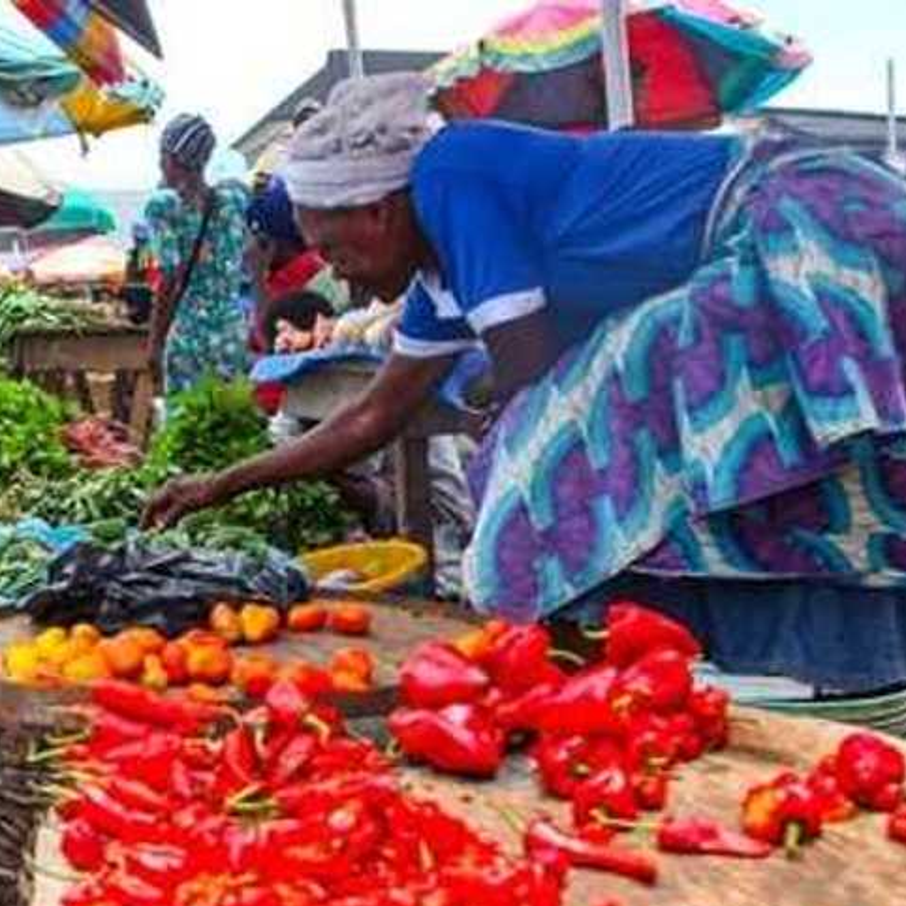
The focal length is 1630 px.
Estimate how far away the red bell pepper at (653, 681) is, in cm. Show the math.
Opposite edges: (619, 681), (695, 681)
Real size ≈ 10.1 cm
Apparent size = 695 − 619 = 76 px
Depth = focal length × real size / apparent size = 1630 × 10.1 / 76 = 216.6 cm
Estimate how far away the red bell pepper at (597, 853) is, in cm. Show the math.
Opposite edges: (524, 831), (658, 877)
Real size ≈ 15.7 cm
Apparent size = √((658 − 524)² + (877 − 831)²) = 142 px
Depth = focal length × real size / apparent size = 1630 × 15.7 / 142 = 180.2 cm
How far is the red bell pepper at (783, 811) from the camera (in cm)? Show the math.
Opposite edges: (740, 808), (838, 808)
Real size ≈ 11.0 cm
Apparent size = 838 − 740 = 98 px
Depth = focal length × real size / apparent size = 1630 × 11.0 / 98 = 183.0 cm
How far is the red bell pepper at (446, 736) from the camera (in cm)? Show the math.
Opposite edges: (391, 740), (506, 740)
Real size ≈ 14.9 cm
Apparent size = 506 − 391 = 115 px
Depth = focal length × real size / apparent size = 1630 × 14.9 / 115 = 211.2 cm
